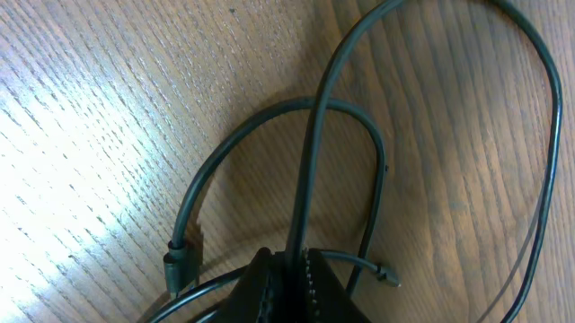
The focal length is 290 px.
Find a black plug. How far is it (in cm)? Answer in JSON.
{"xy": [181, 258], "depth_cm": 13.5}
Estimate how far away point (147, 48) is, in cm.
11.7
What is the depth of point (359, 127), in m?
0.152
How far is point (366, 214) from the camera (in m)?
0.166
